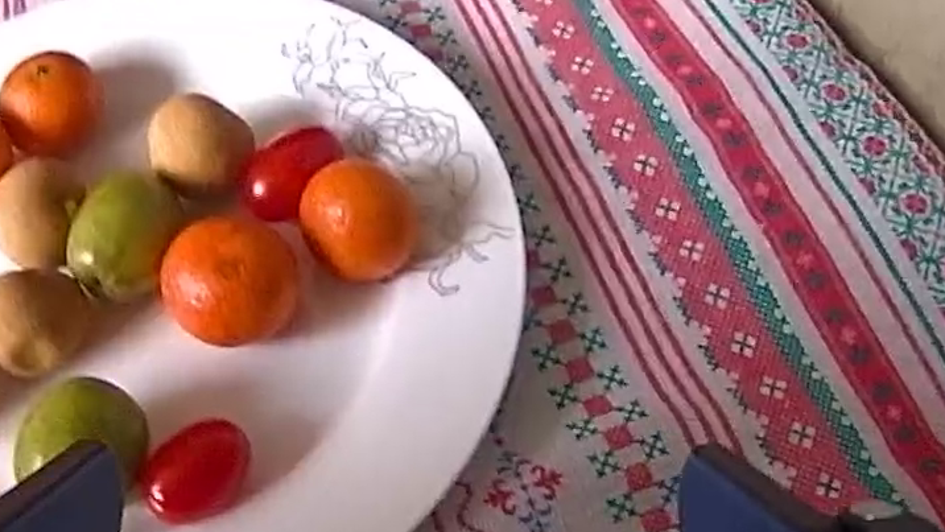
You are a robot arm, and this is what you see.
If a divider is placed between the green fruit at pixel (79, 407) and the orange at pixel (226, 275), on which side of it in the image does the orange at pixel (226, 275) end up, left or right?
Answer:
right
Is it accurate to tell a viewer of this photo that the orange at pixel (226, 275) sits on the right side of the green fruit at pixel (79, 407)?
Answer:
yes
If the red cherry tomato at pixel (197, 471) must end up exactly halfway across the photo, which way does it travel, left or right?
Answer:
right
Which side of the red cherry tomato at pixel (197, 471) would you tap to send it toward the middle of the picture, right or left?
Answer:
left
